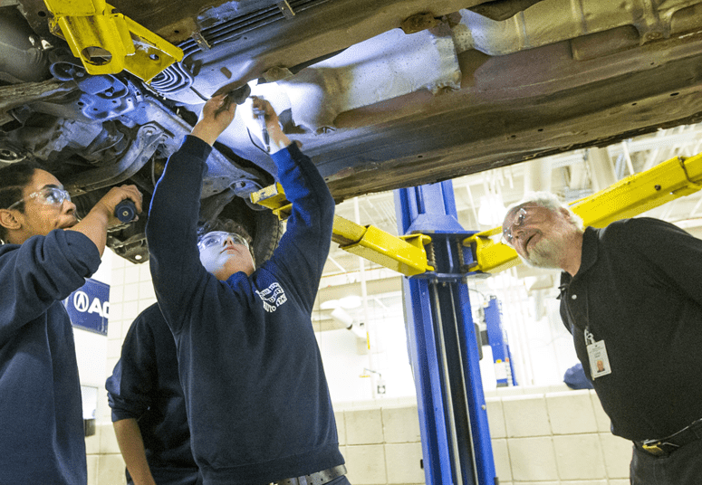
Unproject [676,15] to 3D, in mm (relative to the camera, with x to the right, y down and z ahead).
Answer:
(914, -641, 1693)

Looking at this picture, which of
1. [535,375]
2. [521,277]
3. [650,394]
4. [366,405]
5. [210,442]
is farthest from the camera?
[535,375]

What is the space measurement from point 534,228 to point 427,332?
47.9 inches

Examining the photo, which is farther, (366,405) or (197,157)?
(366,405)

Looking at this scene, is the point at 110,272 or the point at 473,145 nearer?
the point at 473,145

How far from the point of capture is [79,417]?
167 cm

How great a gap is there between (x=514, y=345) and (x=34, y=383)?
35.3 feet

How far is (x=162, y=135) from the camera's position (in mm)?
2084

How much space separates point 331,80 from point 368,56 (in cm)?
15

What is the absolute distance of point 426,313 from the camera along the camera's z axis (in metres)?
3.33

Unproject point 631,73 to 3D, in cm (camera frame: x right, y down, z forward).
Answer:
(98, -59, 210)

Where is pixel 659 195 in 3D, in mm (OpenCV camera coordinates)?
(1356, -209, 2682)

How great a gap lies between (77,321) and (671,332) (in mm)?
4946

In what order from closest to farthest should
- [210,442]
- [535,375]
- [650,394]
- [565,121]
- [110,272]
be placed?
[210,442] < [650,394] < [565,121] < [110,272] < [535,375]

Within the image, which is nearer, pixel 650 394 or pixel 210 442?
pixel 210 442

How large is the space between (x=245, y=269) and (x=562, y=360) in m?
13.6

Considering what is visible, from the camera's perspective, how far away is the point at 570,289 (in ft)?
7.15

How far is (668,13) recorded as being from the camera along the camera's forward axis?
1640mm

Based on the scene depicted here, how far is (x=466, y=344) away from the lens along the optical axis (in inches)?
131

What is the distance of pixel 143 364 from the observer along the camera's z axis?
7.54 feet

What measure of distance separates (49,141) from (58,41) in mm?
498

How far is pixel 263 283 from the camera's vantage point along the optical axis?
5.66 feet

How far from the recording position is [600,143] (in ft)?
8.04
